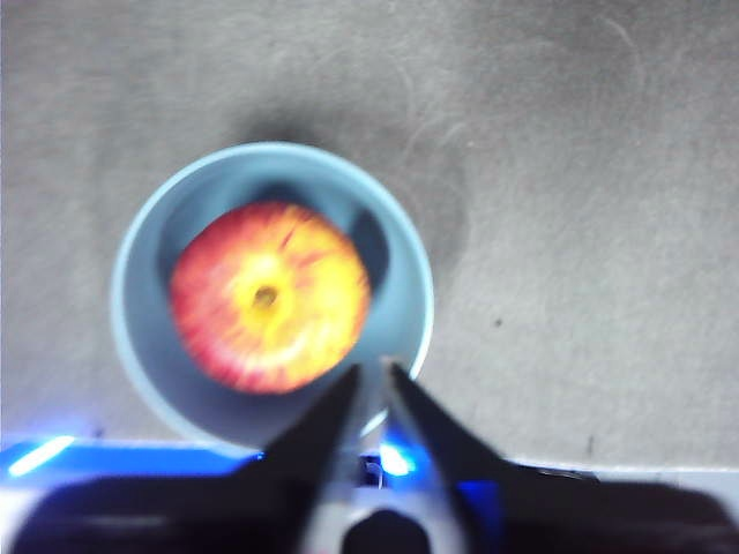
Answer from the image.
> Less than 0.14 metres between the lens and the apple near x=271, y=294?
Nope.
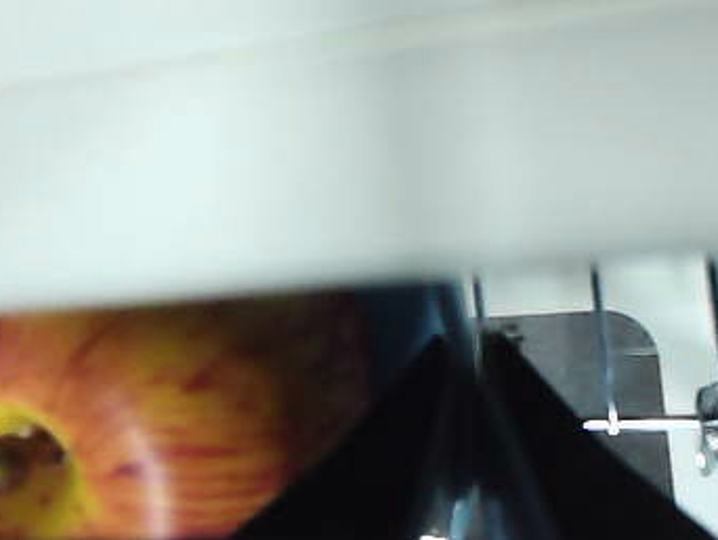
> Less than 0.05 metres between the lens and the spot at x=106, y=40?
Nope.
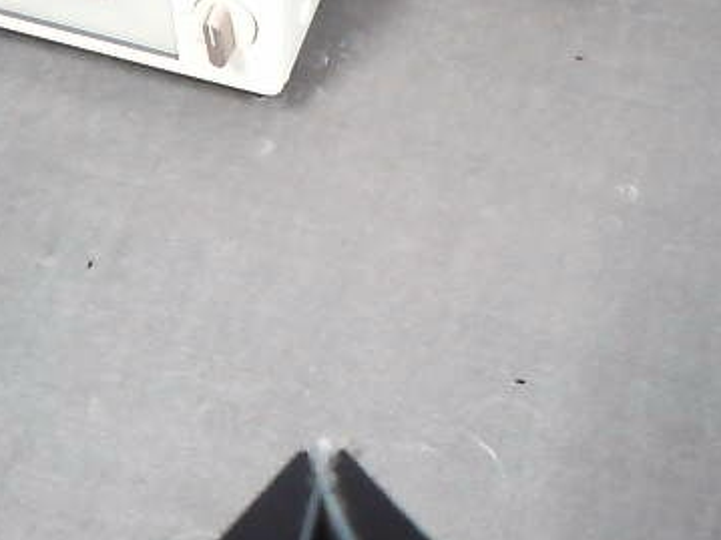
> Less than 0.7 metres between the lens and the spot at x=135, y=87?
Yep.
